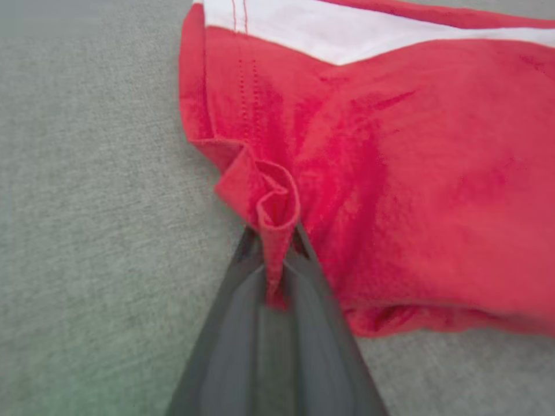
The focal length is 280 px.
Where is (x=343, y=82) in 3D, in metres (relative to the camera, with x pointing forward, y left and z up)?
(0.121, -0.029, 0.055)

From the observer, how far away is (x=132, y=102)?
0.108 meters

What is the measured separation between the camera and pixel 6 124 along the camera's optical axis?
99 millimetres

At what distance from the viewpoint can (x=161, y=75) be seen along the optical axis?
0.383ft

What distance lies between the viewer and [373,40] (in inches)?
5.30

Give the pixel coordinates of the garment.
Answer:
[274,214]

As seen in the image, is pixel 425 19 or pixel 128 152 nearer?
pixel 128 152

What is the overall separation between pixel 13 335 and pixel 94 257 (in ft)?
0.084

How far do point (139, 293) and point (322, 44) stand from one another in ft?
0.421

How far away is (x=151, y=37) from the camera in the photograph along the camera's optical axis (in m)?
0.129

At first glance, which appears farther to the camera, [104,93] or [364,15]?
[364,15]

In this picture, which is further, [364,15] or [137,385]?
[364,15]

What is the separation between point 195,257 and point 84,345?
3.4cm

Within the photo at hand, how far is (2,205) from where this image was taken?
8.5cm

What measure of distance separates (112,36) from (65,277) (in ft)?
0.374

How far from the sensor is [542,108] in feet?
0.397

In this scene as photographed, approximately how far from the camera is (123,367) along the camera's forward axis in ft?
0.226

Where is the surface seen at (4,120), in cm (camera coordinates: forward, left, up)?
(10.0, 10.0, 3.2)
